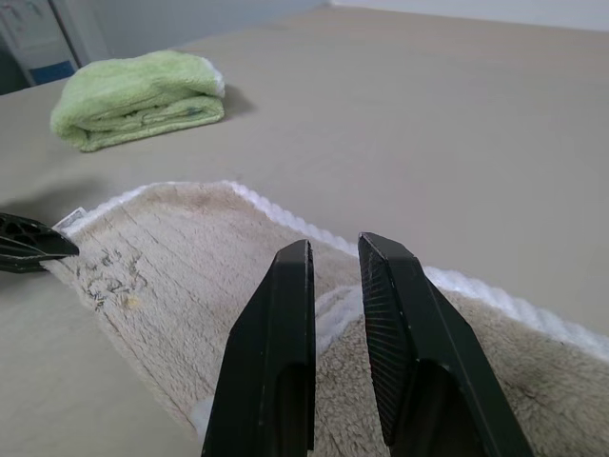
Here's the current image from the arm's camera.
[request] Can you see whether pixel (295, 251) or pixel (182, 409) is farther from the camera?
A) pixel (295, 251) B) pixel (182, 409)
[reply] B) pixel (182, 409)
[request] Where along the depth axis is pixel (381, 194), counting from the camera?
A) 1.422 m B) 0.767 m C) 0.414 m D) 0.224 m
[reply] D) 0.224 m
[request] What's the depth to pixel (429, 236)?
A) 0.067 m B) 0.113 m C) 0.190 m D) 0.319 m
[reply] C) 0.190 m
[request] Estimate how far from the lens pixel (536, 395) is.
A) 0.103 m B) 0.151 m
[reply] A) 0.103 m
